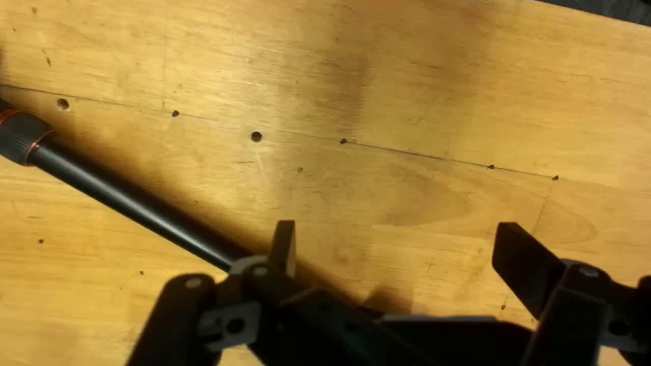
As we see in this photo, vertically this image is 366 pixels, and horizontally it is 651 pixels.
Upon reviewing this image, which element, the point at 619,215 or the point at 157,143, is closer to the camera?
the point at 157,143

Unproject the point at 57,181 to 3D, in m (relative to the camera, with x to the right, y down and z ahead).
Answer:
(-0.237, -0.003, 0.328)

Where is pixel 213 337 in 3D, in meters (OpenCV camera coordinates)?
(-0.034, 0.045, 0.111)

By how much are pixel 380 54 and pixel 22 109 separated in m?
0.30

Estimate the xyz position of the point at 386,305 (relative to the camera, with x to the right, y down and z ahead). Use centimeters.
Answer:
(6.4, 12.9, 40.1)

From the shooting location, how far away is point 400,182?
1.162 ft

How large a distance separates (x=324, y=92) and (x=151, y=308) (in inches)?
10.88

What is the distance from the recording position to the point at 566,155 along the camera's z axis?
35.7cm

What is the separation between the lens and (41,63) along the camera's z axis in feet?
0.97

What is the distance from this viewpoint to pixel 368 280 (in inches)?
15.29

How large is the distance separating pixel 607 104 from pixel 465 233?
0.571 ft

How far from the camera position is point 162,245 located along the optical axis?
1.167 ft

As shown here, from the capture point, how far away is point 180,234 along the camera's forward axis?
0.30 meters

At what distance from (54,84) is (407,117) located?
0.968 feet

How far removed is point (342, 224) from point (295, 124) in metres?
0.11

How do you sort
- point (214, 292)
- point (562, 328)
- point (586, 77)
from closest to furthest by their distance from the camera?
point (562, 328) < point (214, 292) < point (586, 77)

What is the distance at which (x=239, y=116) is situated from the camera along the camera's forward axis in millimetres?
323

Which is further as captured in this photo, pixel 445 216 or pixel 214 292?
pixel 445 216

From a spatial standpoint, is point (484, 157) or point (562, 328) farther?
point (484, 157)

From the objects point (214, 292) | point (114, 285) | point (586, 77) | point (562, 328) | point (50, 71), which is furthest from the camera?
point (114, 285)

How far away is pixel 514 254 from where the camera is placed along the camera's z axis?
14.4cm

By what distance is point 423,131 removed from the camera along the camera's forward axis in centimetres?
33.9

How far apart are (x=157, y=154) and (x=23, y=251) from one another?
0.16 meters
